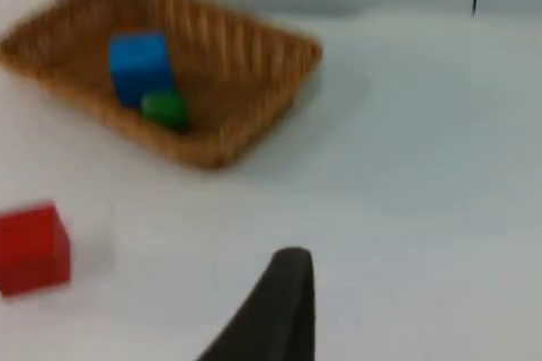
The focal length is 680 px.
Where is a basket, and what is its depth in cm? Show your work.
Location: (243, 62)
Opposite edges: (25, 18), (283, 113)
Size in the image = sqrt((283 - 25)^2 + (113 - 18)^2) = 275 px
Physical size: about 28.5 cm
Depth = focal length * physical size / size in the image = 680 * 28.5 / 275 = 70.5 cm
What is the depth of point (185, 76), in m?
0.713
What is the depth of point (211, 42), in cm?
73.7
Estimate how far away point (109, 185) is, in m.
0.599
